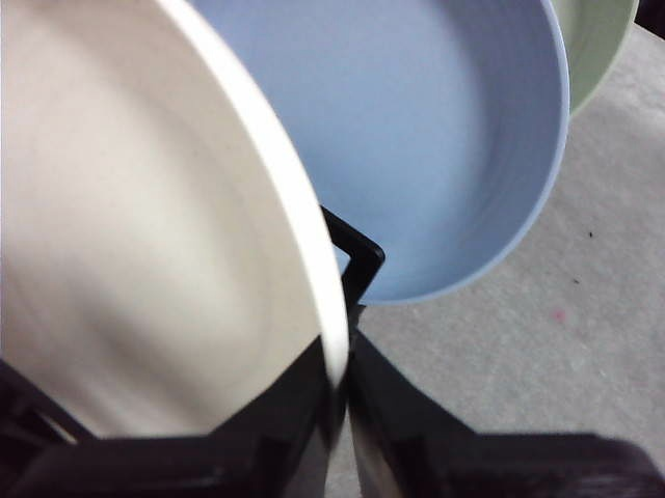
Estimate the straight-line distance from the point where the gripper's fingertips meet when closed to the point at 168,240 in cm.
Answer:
6.3

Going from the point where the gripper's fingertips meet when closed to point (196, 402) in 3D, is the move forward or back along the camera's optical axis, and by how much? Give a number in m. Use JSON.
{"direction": "forward", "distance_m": 0.035}

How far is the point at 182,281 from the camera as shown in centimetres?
15.1

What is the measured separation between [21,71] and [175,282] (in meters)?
0.078

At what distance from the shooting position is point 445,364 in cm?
29.3

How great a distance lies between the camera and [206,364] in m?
0.160

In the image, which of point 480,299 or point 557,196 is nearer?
point 480,299

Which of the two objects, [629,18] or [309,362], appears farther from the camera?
[629,18]

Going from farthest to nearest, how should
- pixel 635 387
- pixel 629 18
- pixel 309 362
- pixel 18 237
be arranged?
pixel 635 387, pixel 629 18, pixel 18 237, pixel 309 362

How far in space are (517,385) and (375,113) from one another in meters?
0.189

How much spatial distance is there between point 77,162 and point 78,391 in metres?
0.091

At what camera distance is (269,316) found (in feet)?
0.467

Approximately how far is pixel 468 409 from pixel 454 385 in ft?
0.050

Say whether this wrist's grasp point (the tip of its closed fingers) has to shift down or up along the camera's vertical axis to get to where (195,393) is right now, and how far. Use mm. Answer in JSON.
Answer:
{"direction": "down", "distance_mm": 24}

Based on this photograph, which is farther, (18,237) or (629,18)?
(629,18)

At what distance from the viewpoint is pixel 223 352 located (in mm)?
155

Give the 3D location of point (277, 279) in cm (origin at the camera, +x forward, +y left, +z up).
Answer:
(13.5, 1.8, -0.9)

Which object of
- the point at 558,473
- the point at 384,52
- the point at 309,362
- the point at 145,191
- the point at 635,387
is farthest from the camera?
the point at 635,387

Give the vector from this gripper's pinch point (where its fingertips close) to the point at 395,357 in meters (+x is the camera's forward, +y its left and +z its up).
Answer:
(0.156, -0.034, -0.039)

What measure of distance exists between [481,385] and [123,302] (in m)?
0.216

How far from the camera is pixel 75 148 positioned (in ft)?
0.484

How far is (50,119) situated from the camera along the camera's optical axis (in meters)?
0.146

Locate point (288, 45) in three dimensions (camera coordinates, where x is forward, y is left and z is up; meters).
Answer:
(0.250, 0.027, 0.108)

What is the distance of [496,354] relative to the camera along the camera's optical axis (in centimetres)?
30.5

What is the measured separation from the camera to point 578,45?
0.302m

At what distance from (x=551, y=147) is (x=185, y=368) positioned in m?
0.162

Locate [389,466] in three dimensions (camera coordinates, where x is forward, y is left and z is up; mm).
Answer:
(75, -8, -35)
